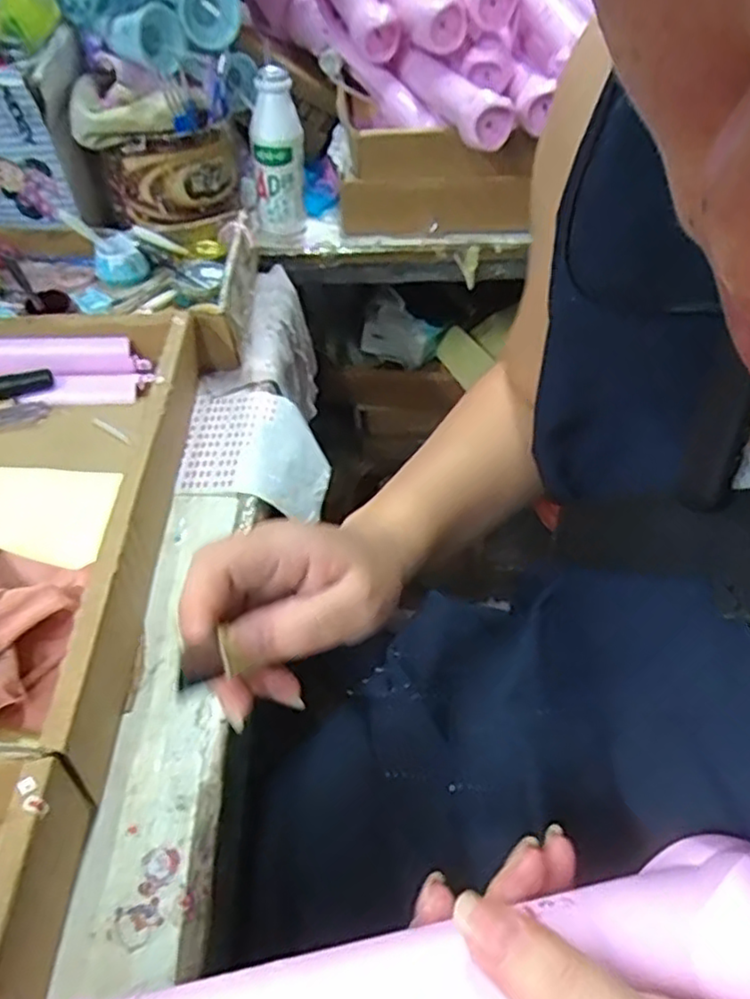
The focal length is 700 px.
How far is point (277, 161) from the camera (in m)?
0.665
